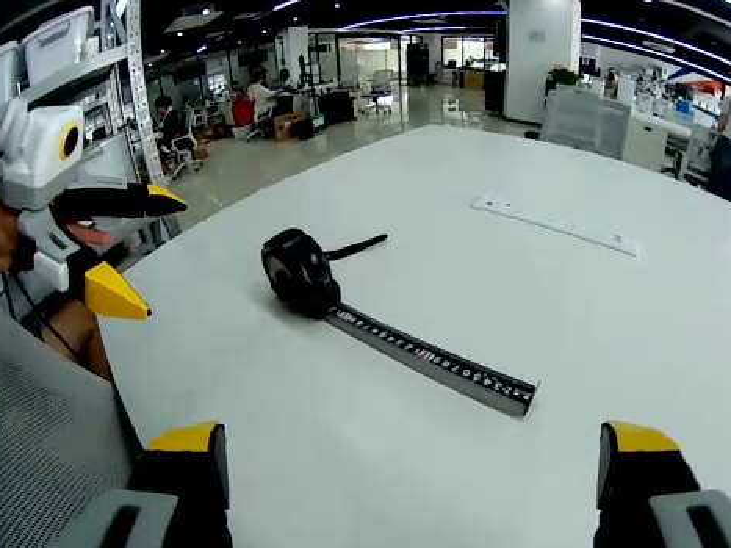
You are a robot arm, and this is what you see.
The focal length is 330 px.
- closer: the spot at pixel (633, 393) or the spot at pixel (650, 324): the spot at pixel (633, 393)
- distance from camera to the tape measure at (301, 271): 0.33 m
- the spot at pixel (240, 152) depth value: 4.35 m
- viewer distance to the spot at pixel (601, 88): 3.47 m
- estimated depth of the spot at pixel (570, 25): 3.23 m
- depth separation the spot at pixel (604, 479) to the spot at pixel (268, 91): 4.59 m
